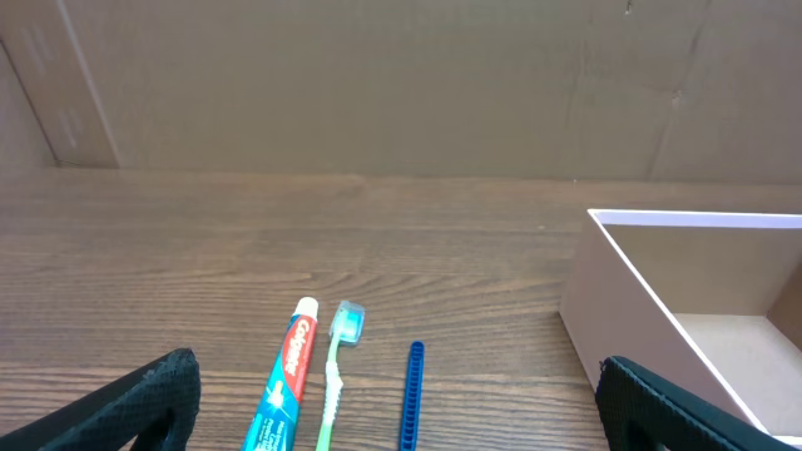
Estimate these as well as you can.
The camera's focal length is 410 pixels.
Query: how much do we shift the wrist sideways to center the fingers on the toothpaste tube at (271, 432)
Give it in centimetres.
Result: 7.8 centimetres to the left.
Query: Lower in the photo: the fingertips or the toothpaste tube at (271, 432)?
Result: The toothpaste tube at (271, 432).
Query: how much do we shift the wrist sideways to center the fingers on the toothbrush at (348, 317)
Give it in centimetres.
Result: 4.3 centimetres to the left.
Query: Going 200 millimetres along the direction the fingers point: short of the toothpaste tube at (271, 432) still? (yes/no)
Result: no
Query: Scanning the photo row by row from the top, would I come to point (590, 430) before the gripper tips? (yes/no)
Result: No.
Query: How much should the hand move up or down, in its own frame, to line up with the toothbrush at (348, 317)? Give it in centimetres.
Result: 14.1 centimetres down.
